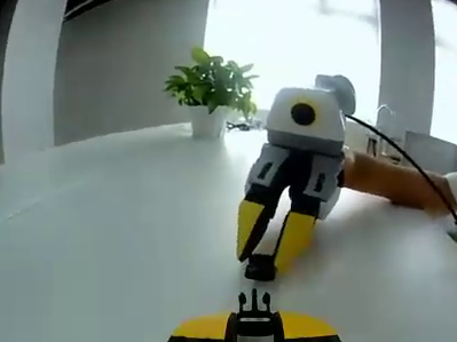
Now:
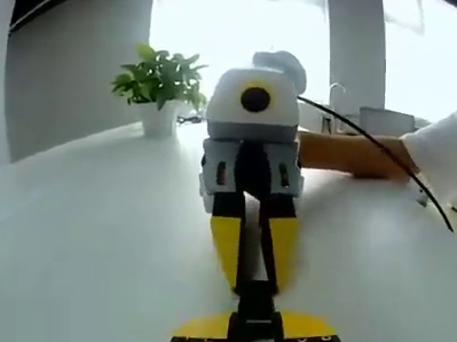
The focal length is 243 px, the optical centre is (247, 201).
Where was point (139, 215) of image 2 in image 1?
[180, 210]
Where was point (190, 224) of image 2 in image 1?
[225, 229]
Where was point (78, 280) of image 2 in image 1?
[115, 259]
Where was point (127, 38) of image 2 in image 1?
[182, 39]
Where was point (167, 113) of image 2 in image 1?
[217, 118]
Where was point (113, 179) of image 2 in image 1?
[159, 174]
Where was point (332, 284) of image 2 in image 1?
[351, 295]
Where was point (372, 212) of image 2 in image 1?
[402, 235]
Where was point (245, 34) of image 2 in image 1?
[298, 47]
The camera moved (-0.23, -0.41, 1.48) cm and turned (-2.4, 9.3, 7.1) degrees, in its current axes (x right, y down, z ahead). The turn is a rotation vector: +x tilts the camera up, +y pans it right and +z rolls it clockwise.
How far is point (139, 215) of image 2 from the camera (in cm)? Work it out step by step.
Same point in image 1: (180, 210)
Lens distortion: too large to triangulate
Estimated depth ≈ 24.9 cm
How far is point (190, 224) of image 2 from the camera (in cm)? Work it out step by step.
Same point in image 1: (225, 229)
Lens distortion: small
With the camera's turn undone = (225, 229) rotated by (2.4, -9.3, -7.1) degrees = (188, 224)
Shift in x = 188 - 190 = -2 px, too small to triangulate
Estimated depth ≈ 23.5 cm
